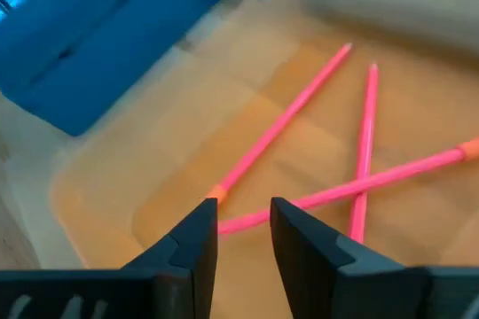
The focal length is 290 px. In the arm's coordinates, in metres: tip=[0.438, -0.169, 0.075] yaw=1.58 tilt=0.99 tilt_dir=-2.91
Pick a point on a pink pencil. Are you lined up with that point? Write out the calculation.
Pink pencil: pixel (477, 147)
Going straight down, the gripper lands at: (281, 261)
Gap right in the picture ≈ 0.119 m
Gap up in the picture ≈ 0.053 m
Picture right, in the arm's axes = (cos(yaw), sin(yaw)) = (cos(1.58), sin(1.58)) = (-0.009, 1.000)
Picture up, in the arm's axes = (-sin(yaw), cos(yaw)) = (-1.000, -0.009)
Move = gap right × picture right + gap up × picture up = 0.119 × (-0.009, 1.000) + 0.053 × (-1.000, -0.009) = (-0.054, 0.119) m
New position = tip + move = (0.438, -0.169) + (-0.054, 0.119) = (0.384, -0.050) m
Distance to move = √((-0.054)² + 0.119²) = 0.131 m
Lined up (within 0.02 m)? 0.131 ≥ 0.02, so no
